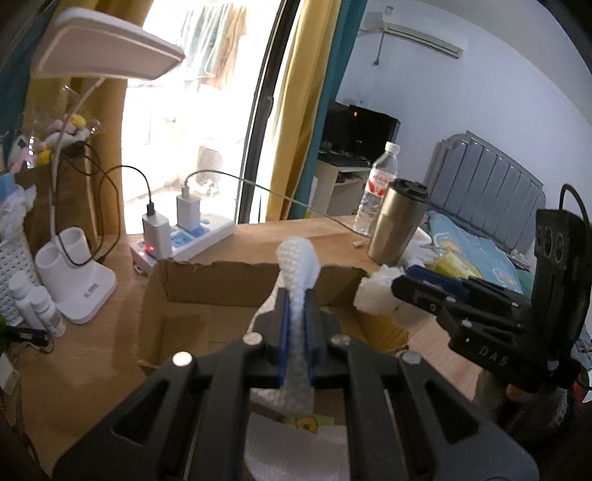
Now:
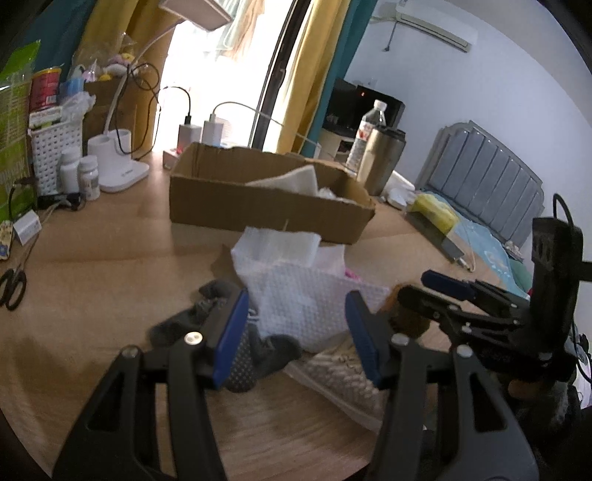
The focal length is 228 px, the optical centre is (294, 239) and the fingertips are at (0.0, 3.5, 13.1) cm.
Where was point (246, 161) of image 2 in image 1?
[233, 277]
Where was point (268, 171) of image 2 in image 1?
[264, 285]
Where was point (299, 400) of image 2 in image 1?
out of view
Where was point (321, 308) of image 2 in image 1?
out of view
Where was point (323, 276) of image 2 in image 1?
out of view
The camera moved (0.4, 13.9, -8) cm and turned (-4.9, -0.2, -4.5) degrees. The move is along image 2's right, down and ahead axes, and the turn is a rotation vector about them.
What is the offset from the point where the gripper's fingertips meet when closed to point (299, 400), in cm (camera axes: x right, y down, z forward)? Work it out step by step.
Match in image 1: out of view, so can't triangulate
Depth by eye ≈ 14.0 cm
Right of the camera ≈ 0.4 cm
Down from the camera ≈ 12.1 cm
From the fingertips = (right, down, depth) − fingertips = (0.4, 12.1, 14.0) − (0.0, 3.5, 13.1) = (0.4, 8.6, 0.9) cm
Would closing now pinch that exact spot? no
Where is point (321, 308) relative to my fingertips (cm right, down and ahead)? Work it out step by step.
Match in image 1: out of view, so can't triangulate
Depth by eye ≈ 17.7 cm
Right of the camera ≈ 2.2 cm
Down from the camera ≈ 5.6 cm
From the fingertips = (right, down, depth) − fingertips = (2.2, 5.6, 17.7) − (0.0, 3.5, 13.1) = (2.2, 2.1, 4.6) cm
Would closing now pinch that exact spot? no
